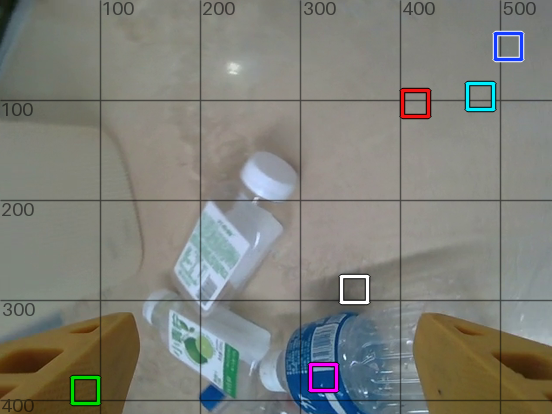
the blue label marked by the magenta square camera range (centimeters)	21.3
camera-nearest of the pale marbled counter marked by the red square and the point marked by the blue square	point marked by the blue square
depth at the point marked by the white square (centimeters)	26.0
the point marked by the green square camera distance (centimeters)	7.1
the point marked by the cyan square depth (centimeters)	19.1
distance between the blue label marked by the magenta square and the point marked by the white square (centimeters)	7.1
